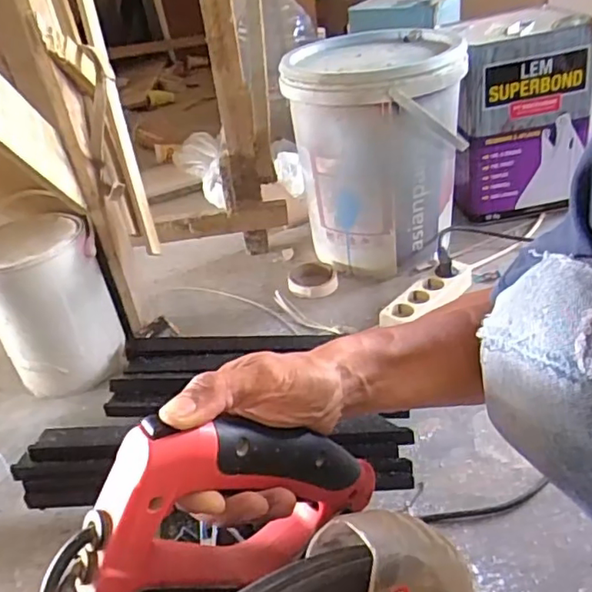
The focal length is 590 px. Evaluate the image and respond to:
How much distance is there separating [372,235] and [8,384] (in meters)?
0.64

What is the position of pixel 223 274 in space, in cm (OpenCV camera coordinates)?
(-14.2, -4.1, 114.4)

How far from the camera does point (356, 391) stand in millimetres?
391

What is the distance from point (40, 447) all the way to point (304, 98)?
2.003 feet

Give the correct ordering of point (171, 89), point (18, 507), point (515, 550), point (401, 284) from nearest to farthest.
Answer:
point (515, 550), point (18, 507), point (401, 284), point (171, 89)

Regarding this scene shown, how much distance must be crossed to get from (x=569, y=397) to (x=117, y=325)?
2.504 ft

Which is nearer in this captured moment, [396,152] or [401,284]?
[396,152]

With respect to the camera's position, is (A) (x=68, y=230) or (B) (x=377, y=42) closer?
(A) (x=68, y=230)

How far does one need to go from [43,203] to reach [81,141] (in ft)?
0.49

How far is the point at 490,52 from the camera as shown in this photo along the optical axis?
3.139 ft

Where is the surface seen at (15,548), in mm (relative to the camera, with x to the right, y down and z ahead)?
(-327, 294, 684)

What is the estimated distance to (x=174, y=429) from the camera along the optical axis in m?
0.30

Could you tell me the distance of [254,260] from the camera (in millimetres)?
1173

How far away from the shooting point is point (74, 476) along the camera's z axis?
0.69m

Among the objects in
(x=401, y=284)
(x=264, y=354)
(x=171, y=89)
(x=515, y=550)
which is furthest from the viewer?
(x=171, y=89)

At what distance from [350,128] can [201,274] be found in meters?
0.43

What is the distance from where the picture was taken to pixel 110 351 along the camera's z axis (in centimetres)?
92.5

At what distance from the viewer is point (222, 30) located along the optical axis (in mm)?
949

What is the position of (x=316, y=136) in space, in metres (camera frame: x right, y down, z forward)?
(0.032, -0.254, 0.934)

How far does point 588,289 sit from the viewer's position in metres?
0.30

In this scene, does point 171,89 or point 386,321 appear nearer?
point 386,321

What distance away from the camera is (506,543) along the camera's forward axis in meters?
0.61

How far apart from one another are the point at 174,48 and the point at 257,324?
2.00 m
